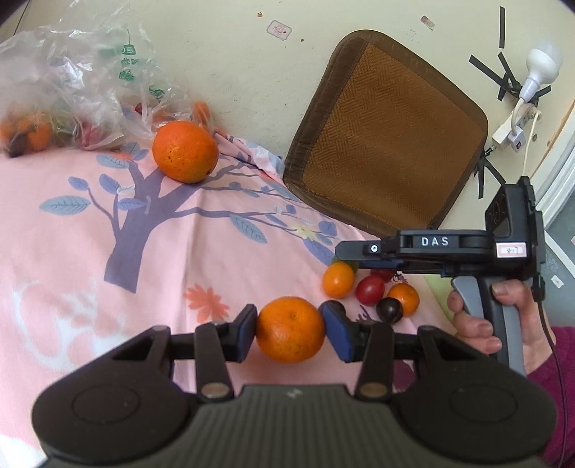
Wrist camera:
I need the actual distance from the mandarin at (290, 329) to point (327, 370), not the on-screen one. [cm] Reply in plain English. A string stretched from the mandarin at (290, 329) to point (327, 370) would measure 7.5 cm.
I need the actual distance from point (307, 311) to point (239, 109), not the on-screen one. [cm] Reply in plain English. A string stretched from point (307, 311) to point (239, 109) would measure 36.9 cm.
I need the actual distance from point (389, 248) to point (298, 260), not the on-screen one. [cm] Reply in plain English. A string stretched from point (389, 248) to point (298, 260) would measure 9.2 cm.
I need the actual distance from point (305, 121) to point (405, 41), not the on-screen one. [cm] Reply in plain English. A string stretched from point (305, 121) to point (405, 41) would measure 23.8 cm.
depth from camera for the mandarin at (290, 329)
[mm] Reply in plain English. From the lens, the mandarin at (290, 329) is about 127 mm away.
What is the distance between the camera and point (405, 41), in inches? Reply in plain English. Point (405, 41) appears at a camera distance of 12.8 in.
